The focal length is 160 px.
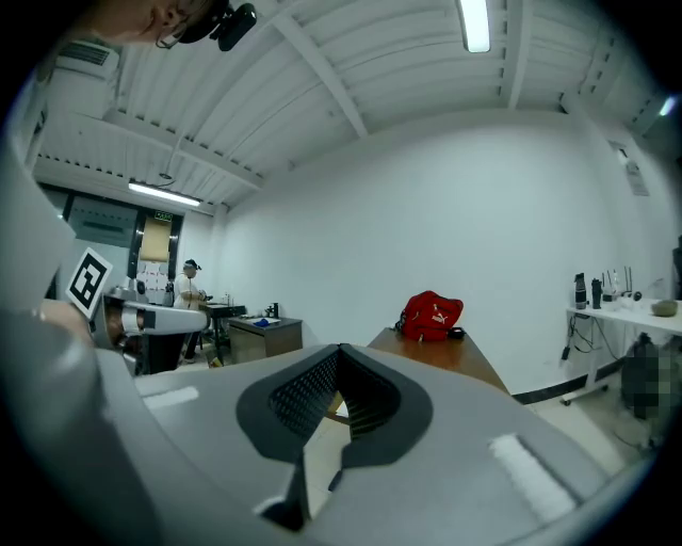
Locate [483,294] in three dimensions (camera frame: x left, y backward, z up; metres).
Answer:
(-0.998, -0.915, -0.177)

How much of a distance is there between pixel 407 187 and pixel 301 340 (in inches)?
71.31

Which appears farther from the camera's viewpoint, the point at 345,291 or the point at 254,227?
the point at 254,227

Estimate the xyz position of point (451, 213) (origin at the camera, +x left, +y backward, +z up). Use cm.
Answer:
(-84.1, -106.1, 42.8)

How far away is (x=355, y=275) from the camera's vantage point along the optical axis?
1400 mm

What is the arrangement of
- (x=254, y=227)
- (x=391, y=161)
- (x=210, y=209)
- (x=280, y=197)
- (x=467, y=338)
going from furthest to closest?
(x=210, y=209)
(x=254, y=227)
(x=280, y=197)
(x=391, y=161)
(x=467, y=338)

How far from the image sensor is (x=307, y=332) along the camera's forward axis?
5.248 ft

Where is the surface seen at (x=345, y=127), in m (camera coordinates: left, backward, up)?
(-0.049, -1.462, 1.593)

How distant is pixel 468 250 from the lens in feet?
3.249

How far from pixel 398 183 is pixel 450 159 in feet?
1.708

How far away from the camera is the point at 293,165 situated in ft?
6.535

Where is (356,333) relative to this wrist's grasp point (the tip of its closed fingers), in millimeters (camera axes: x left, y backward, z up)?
(-138, -1241, -501)

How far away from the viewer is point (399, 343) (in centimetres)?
86.8

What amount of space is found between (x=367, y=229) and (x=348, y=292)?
57.7cm

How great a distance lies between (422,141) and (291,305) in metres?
2.151

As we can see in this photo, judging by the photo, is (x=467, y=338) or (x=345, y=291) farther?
(x=345, y=291)

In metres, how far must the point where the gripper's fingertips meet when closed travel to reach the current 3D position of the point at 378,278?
1.232

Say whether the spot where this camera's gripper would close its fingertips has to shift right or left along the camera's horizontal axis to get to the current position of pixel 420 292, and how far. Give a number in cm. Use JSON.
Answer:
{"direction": "right", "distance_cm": 59.9}

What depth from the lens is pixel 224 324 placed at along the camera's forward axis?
2.159 m

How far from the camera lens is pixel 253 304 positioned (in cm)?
208.0

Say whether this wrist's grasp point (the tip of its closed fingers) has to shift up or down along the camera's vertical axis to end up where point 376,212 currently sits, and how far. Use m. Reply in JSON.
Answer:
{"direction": "up", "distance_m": 0.552}

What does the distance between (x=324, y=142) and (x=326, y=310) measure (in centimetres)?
196.6

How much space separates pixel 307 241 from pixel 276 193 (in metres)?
1.031

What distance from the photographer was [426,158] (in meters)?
1.165

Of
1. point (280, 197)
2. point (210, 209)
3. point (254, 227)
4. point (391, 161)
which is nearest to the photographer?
point (391, 161)

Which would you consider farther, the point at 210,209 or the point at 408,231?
the point at 210,209

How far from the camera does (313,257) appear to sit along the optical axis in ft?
5.362
